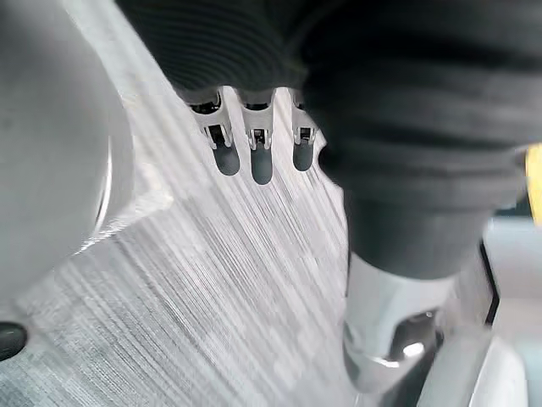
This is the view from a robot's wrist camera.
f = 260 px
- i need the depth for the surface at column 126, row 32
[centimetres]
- 49.1 centimetres
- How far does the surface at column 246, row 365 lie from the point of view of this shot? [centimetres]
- 65.3 centimetres
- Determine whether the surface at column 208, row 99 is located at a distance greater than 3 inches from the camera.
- Yes
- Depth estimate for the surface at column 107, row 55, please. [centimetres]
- 46.5 centimetres
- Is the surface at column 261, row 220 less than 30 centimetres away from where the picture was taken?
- No
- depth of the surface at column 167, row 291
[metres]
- 0.538 metres
